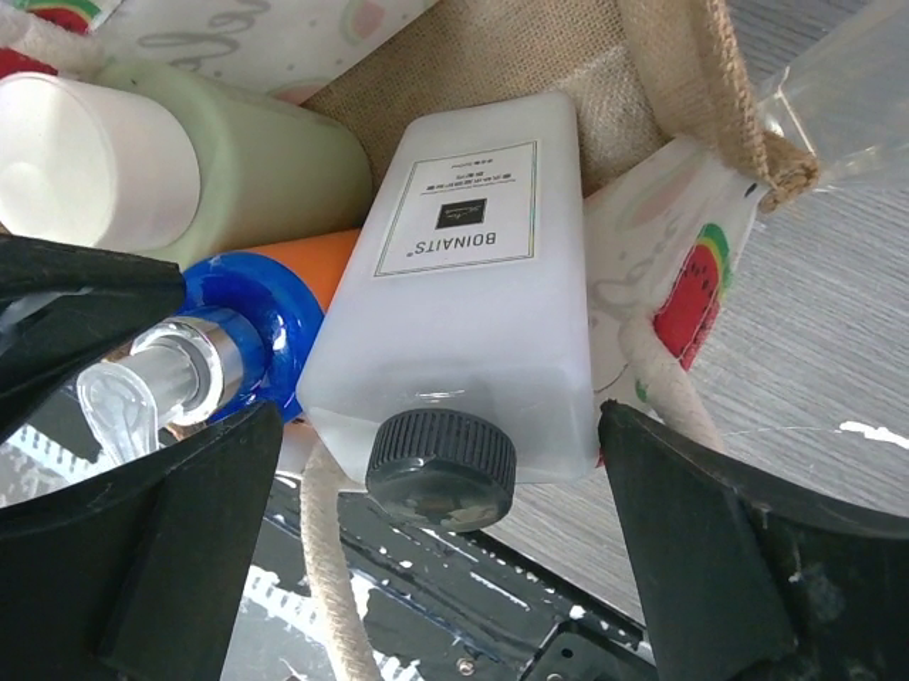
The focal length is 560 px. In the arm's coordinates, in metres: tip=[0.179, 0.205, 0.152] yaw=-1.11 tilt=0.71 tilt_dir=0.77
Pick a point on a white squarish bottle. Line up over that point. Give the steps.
White squarish bottle: at (446, 379)
Where the gripper would land: (438, 413)
Offset right in the picture ≈ 0.006 m
Offset up in the picture ≈ 0.015 m
Picture right, in the arm's axes = (cos(yaw), sin(yaw)) = (cos(-1.11), sin(-1.11)) = (0.445, -0.896)
Picture up, in the arm's axes = (-sin(yaw), cos(yaw)) = (0.896, 0.445)
Move = offset right × picture right + offset up × picture up = 0.006 × (0.445, -0.896) + 0.015 × (0.896, 0.445) = (0.016, 0.001) m
New position = tip + move = (0.179, 0.205) + (0.016, 0.001) = (0.195, 0.206) m
Length of the move = √(0.016² + 0.001²) = 0.016 m
Lined up before the move (within 0.02 m)? 0.016 < 0.02, so yes
